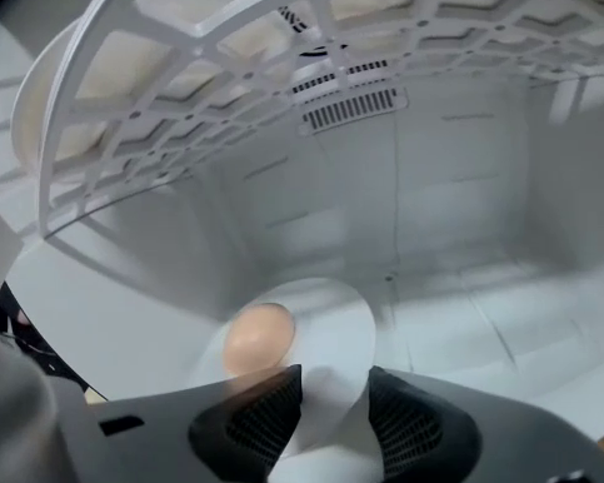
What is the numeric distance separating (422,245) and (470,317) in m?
0.10

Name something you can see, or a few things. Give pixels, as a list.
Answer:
- white lattice shelf [349, 64]
- tan bun-like ball [259, 339]

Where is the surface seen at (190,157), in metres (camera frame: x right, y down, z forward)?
(-0.091, -0.070, 0.146)

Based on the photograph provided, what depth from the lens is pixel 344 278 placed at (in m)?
0.20

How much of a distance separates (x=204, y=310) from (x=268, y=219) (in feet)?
0.40

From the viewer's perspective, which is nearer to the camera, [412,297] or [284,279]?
[412,297]

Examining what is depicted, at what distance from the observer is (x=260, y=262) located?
9.74 inches

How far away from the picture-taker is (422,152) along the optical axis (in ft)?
0.49

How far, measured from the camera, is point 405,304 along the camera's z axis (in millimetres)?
131

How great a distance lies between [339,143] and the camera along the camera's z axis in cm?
17.2

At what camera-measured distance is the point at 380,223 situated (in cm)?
18.7

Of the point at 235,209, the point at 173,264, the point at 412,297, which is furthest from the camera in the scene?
the point at 235,209

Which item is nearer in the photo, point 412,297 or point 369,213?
point 412,297

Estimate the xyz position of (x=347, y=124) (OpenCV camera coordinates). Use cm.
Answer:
(3.8, -11.0, 16.4)

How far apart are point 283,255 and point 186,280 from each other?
110mm

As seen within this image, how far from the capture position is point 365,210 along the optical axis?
0.19 metres

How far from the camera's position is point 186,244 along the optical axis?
0.601ft

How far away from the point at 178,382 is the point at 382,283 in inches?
8.19
